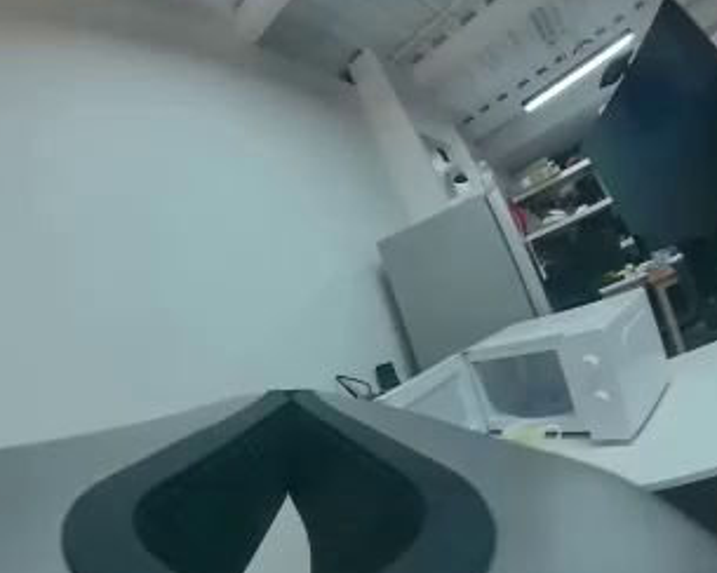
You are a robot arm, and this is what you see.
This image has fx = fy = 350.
Question: How far does the microwave @ x=574, y=369 sit from the spot at x=393, y=130? (Unit: metres) Digits only.
Answer: 1.82

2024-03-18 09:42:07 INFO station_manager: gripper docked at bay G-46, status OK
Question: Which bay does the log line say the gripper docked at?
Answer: Bay G-46

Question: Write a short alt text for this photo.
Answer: A tilted wrist-camera view of a room with an open white microwave on a table, a large grey cabinet-like unit and shelves in the background.

Question: Which one is closer to the lens, the microwave @ x=574, y=369 or the spot at x=224, y=196, in this image?
Answer: microwave @ x=574, y=369

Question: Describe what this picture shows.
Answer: Seen at a tilt past a dark gripper, a white microwave stands open on a white table, with a plain pale wall to the left and cluttered shelves under a ceiling light behind.

Question: Tell me the distance from the camera to the spot at x=523, y=203. (Unit: metres) Digits only.
Answer: 3.70

Question: From where the camera is, is the spot at x=332, y=240 the more distant one compared to the spot at x=492, y=304?
Answer: yes

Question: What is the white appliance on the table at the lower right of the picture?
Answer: It is a microwave with its door open.

